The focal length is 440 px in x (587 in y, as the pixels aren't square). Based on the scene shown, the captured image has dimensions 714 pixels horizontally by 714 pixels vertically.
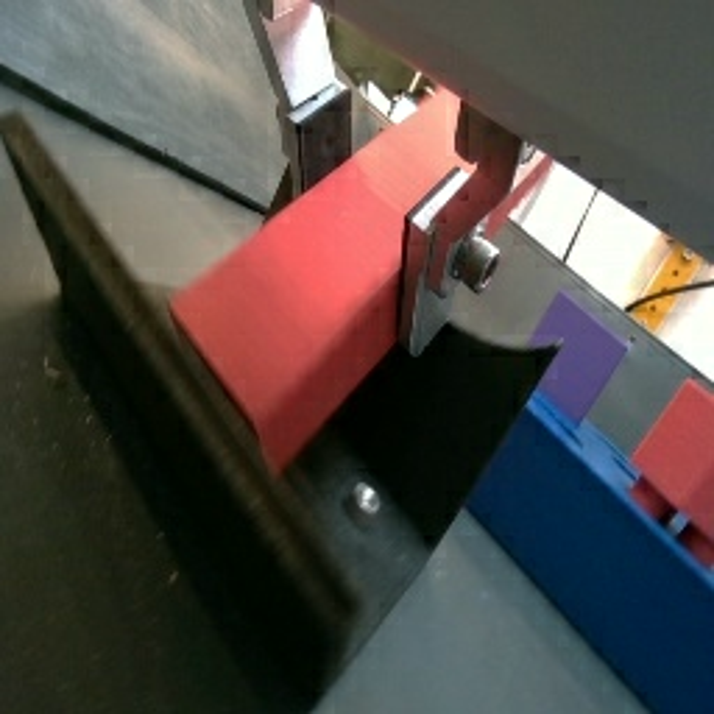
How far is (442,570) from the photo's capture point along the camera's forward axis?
16.5 cm

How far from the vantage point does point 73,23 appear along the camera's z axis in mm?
260

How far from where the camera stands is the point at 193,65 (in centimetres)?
34.3

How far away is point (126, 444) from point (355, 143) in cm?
55.7

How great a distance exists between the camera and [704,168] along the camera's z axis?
0.051 metres

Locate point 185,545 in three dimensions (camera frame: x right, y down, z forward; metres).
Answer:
(-0.038, 0.033, 0.100)

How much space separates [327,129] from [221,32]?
1.017 ft

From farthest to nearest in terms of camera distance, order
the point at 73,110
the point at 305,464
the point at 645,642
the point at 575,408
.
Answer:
the point at 575,408 > the point at 73,110 > the point at 645,642 > the point at 305,464

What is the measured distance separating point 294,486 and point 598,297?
0.516m

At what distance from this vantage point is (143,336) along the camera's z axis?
78mm

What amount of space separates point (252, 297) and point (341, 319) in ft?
0.077

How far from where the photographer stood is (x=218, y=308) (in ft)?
0.362

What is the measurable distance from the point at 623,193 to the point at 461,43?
3.0cm

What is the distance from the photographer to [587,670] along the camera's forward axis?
180 mm

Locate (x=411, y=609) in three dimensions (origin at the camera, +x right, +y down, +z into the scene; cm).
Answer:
(2.0, 6.0, 13.6)

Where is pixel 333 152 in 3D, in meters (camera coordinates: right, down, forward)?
(-0.005, -0.051, 0.143)

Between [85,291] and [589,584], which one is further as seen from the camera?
[589,584]

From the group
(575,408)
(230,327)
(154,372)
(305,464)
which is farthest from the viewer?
(575,408)

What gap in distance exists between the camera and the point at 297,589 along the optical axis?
64mm

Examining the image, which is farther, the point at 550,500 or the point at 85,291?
the point at 550,500

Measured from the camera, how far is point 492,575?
0.186 meters
